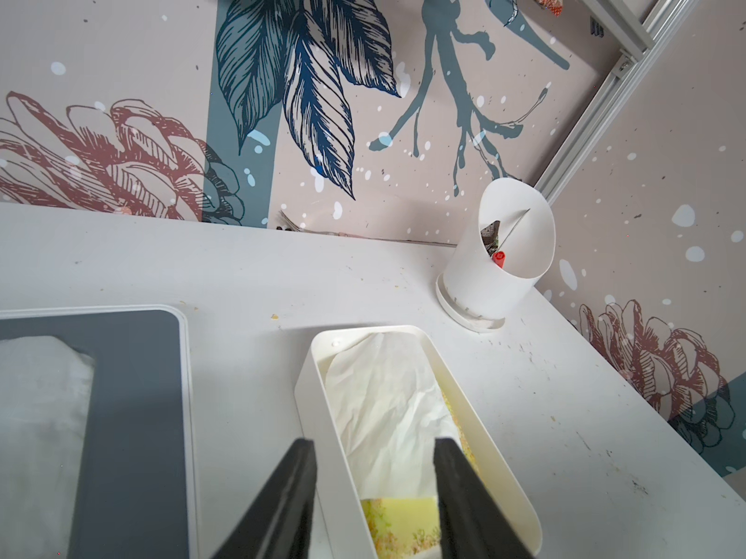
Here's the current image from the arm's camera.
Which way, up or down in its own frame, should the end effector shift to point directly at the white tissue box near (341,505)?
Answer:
down
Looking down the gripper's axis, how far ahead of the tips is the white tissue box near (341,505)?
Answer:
53 millimeters
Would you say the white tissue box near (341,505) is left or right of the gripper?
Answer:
left
